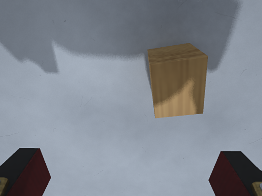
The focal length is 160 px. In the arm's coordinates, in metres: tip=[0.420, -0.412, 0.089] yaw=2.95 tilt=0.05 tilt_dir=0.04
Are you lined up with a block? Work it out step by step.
Block: pixel (177, 80)
Going straight down, the gripper lands at: (134, 103)
Error right in the image ≈ 0.024 m
Error up in the image ≈ 0.037 m
Image right, in the arm's axes = (cos(yaw), sin(yaw)) = (cos(2.95), sin(2.95)) = (-0.982, 0.190)
Image up, in the arm's axes = (-sin(yaw), cos(yaw)) = (-0.190, -0.982)
Move = error right * image right + error up * image up = 0.024 * (-0.982, 0.190) + 0.037 * (-0.190, -0.982) = (-0.031, -0.032) m
Target = tip + move = (0.420, -0.412) + (-0.031, -0.032) = (0.389, -0.444) m
Distance to move = sqrt((-0.031)^2 + (-0.032)^2) = 0.045 m
Lined up (within 0.02 m)? 0.045 >= 0.02, so no
